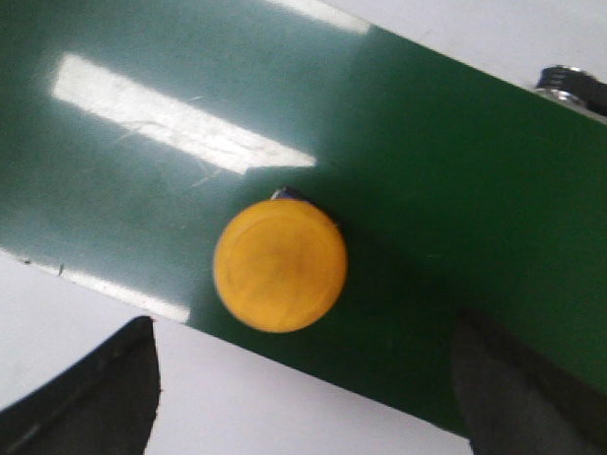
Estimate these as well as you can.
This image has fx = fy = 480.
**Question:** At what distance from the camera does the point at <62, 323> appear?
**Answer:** About 28.6 centimetres

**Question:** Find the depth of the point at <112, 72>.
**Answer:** About 20.2 centimetres

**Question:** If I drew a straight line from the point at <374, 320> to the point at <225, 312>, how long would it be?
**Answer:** About 6.5 centimetres

